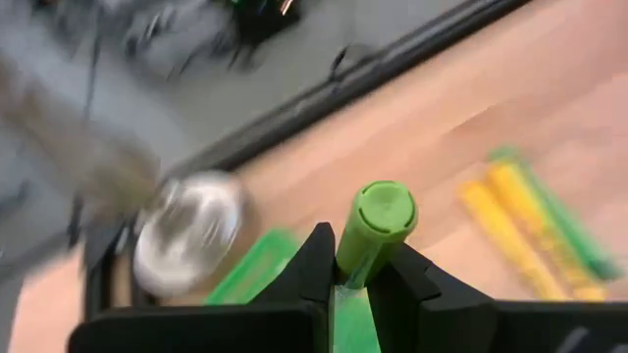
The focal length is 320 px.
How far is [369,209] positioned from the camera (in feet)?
0.200

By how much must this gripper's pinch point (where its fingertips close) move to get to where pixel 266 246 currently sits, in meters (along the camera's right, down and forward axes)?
(-0.053, 0.039, 0.163)

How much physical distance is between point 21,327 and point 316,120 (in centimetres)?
42.3

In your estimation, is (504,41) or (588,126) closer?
(588,126)

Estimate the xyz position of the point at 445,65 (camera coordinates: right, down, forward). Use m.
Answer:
(0.167, -0.147, 0.407)

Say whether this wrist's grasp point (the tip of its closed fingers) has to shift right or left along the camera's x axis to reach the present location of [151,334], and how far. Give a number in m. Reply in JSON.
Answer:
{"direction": "left", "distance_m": 0.029}

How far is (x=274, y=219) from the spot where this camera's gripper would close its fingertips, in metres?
0.251

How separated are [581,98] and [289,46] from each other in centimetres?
207.7

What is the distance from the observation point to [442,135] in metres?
0.348

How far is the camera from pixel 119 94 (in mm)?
2509

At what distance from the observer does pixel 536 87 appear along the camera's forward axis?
346mm

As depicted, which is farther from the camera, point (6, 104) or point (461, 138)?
point (461, 138)

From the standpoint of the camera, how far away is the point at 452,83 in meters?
0.386

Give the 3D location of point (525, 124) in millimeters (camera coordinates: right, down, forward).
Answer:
(216, -57, 325)

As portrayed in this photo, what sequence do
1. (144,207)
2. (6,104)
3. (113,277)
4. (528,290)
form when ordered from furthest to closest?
(113,277) > (144,207) > (528,290) > (6,104)

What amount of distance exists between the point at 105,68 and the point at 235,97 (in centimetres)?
170.7

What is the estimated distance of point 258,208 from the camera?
368 millimetres

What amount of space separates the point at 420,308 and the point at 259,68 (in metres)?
2.243

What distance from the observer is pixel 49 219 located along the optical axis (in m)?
1.862

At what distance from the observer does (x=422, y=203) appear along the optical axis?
31.0cm

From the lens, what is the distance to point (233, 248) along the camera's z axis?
0.314 m

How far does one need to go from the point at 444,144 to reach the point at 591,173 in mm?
127

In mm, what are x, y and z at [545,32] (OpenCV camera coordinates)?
(282, -181, 387)

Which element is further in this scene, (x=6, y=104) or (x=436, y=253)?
(x=436, y=253)

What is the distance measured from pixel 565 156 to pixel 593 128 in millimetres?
42

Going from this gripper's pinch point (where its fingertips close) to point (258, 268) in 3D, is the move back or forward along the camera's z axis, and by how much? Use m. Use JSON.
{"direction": "forward", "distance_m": 0.165}

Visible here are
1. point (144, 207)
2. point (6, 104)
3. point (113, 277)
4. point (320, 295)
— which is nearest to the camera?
point (320, 295)
